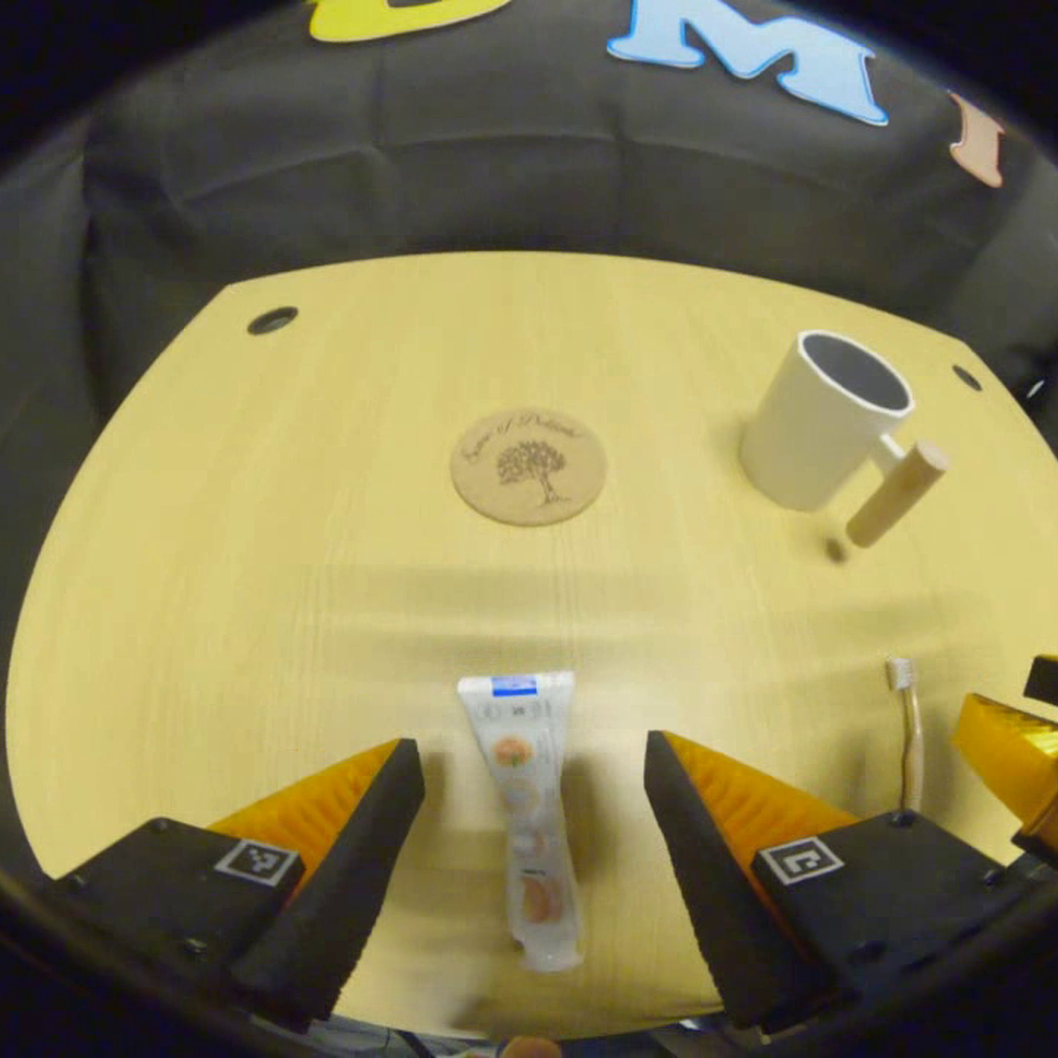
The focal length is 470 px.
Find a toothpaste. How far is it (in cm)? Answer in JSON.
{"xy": [513, 703], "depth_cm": 20.2}
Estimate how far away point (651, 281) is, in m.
0.524
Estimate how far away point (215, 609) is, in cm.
25.1
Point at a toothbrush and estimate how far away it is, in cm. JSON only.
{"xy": [898, 666], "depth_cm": 23.6}
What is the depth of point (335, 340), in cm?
41.4
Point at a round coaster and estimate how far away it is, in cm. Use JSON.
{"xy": [526, 457], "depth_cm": 32.7}
